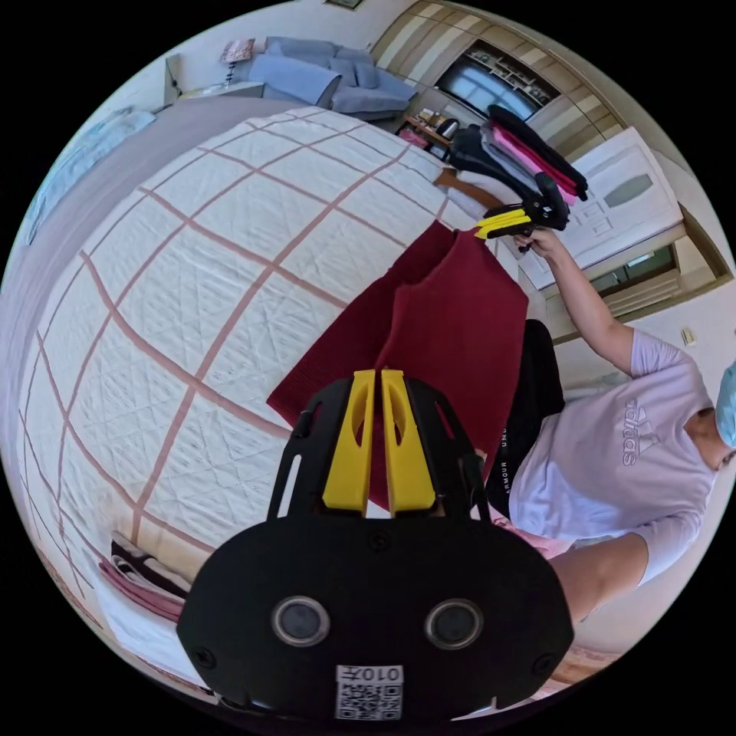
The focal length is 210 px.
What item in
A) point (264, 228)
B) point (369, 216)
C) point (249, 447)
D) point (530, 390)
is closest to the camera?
point (249, 447)

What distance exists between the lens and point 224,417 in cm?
22.2

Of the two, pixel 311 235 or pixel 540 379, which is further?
pixel 540 379

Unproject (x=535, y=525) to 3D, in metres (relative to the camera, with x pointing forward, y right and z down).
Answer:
(0.419, 0.472, 0.430)

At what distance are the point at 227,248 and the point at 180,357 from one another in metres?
0.181

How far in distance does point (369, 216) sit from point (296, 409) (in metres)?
0.396

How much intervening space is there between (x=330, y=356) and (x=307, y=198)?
0.333m

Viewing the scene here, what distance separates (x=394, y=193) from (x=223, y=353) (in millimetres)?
528

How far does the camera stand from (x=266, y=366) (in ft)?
0.831

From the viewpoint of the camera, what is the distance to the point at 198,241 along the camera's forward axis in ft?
0.773

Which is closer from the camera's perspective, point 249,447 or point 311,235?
point 249,447

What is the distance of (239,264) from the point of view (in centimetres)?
25.9

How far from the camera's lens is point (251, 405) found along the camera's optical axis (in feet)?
0.780

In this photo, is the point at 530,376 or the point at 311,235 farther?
the point at 530,376

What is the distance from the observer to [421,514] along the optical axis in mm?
60

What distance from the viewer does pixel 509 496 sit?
0.513 meters

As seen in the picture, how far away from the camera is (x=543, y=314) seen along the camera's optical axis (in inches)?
79.71

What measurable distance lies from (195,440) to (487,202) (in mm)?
883

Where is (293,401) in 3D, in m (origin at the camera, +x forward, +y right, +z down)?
(0.252, -0.096, 0.030)

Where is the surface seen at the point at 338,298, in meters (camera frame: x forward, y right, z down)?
(0.309, -0.051, -0.117)

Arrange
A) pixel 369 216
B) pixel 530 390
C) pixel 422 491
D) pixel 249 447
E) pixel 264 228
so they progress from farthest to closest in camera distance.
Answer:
pixel 530 390, pixel 369 216, pixel 264 228, pixel 249 447, pixel 422 491

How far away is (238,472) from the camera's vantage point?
216mm

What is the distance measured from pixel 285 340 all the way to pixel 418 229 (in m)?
0.392
